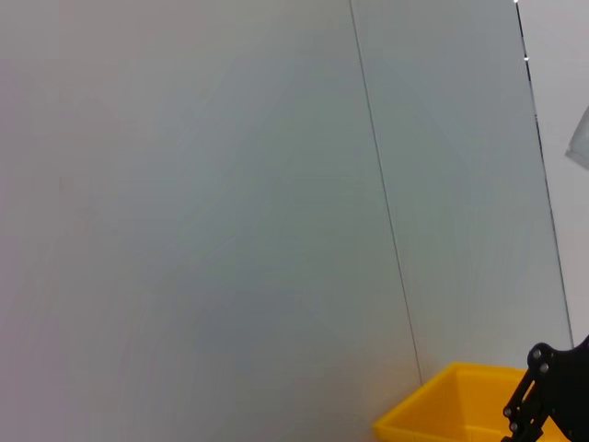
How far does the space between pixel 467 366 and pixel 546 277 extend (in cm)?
30.1

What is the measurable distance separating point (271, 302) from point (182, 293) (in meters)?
0.075

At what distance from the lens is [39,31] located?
0.974ft

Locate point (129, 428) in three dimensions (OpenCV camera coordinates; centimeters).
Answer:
(-8.8, 11.5, 31.5)

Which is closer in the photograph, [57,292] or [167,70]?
[57,292]

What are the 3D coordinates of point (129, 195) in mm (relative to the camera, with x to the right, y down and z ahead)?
(-92, -16, 327)

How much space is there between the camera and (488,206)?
2.168 ft

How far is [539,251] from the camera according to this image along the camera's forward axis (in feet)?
2.497

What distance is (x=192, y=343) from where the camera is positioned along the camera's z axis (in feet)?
1.145

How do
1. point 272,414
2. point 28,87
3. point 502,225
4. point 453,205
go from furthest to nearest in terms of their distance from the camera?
point 502,225, point 453,205, point 272,414, point 28,87

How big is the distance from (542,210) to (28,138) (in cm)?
68.6

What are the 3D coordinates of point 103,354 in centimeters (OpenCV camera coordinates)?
(-10.0, 7.1, 30.8)

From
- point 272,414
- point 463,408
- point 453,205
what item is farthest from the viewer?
point 453,205

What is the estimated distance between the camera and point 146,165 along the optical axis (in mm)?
337

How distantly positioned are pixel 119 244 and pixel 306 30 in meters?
0.239

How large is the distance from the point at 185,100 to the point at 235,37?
69 mm

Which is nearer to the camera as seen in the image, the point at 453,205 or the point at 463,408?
the point at 463,408

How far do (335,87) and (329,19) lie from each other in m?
0.057

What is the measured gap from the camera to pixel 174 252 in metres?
0.345

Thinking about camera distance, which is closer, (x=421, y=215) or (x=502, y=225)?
(x=421, y=215)

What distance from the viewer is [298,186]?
16.92 inches

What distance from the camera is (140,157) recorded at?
13.15 inches

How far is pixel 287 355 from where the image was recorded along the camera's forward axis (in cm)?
40.6
